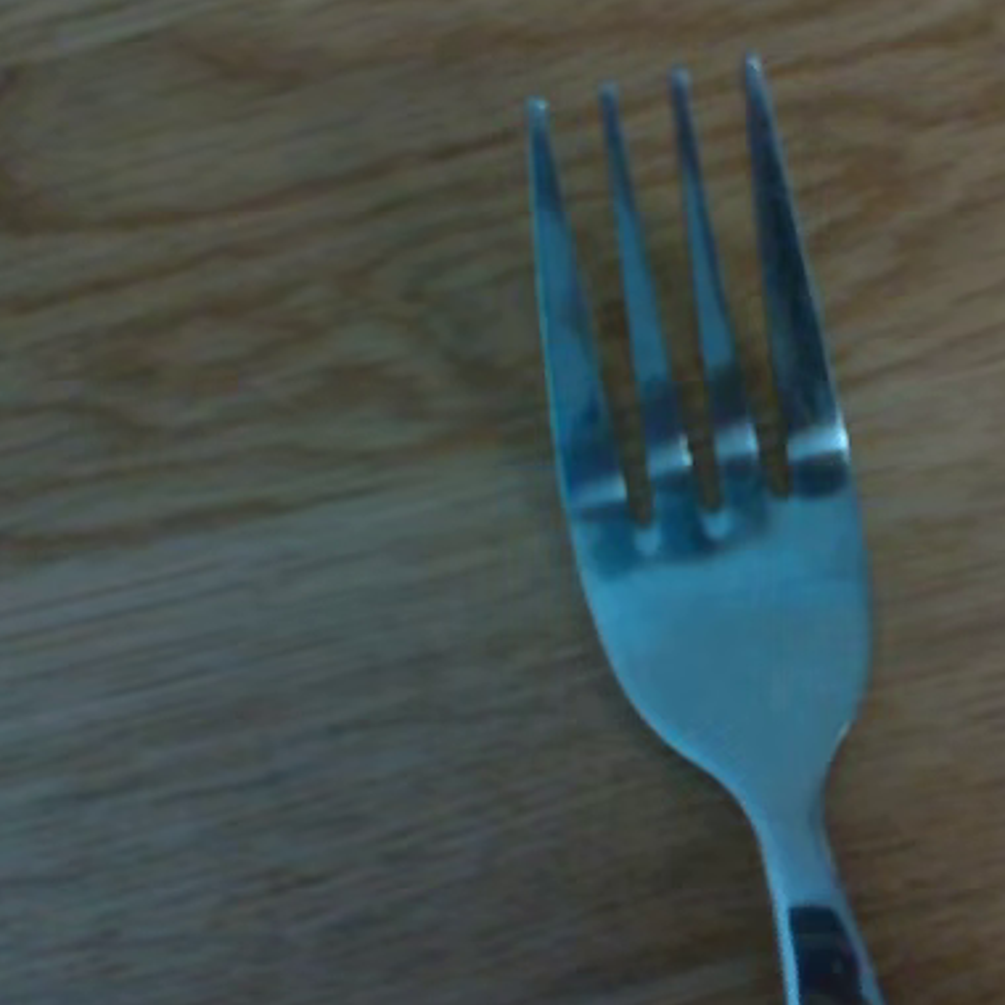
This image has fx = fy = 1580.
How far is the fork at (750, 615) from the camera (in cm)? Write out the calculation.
True span ≈ 2.5 cm
Edge pixels: (601, 642), (867, 594)
Apparent span = √((867 − 601)² + (642 − 594)²) = 270 px
Distance = focal length × true span ÷ apparent span = 1580 × 2.5 ÷ 270 = 14.6 cm
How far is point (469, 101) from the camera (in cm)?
15.5
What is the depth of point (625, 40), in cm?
15.6
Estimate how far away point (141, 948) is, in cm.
14.2
